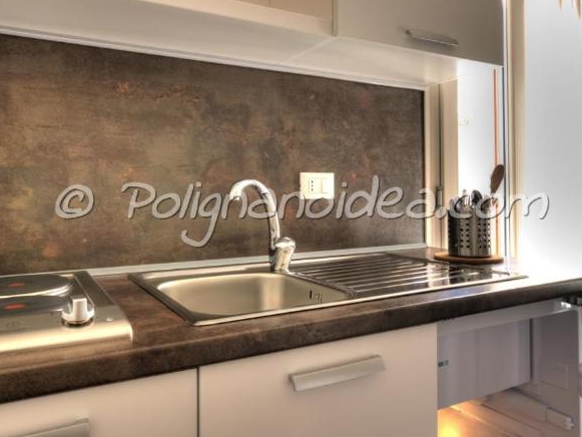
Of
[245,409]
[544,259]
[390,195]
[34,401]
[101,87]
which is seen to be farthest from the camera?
[544,259]

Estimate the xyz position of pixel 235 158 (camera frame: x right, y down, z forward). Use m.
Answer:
(-0.18, -0.19, 1.48)

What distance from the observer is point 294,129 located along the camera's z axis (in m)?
1.59

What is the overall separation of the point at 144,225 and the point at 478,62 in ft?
3.63

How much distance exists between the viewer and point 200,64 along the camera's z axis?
54.9 inches

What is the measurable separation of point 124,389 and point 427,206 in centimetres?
148

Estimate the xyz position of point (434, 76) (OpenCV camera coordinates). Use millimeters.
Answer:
(522, -522, 1716)

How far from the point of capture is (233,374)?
0.80 meters

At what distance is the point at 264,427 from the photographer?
0.83 m

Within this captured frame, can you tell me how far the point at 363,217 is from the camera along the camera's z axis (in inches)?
69.5

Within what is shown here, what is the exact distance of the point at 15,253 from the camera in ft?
3.88

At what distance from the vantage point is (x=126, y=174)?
130 centimetres

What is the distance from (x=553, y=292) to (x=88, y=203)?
1233mm

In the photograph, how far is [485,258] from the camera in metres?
1.54

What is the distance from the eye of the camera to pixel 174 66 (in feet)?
4.44

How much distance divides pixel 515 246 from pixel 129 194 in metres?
1.57

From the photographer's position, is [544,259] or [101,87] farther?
[544,259]

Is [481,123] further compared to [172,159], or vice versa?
[481,123]

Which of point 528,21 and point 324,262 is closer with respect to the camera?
point 324,262

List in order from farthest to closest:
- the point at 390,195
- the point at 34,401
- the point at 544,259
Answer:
the point at 544,259, the point at 390,195, the point at 34,401

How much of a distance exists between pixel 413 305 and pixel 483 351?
0.56 meters

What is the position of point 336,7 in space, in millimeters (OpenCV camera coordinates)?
(112, -530, 1151)

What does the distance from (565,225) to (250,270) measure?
5.15ft
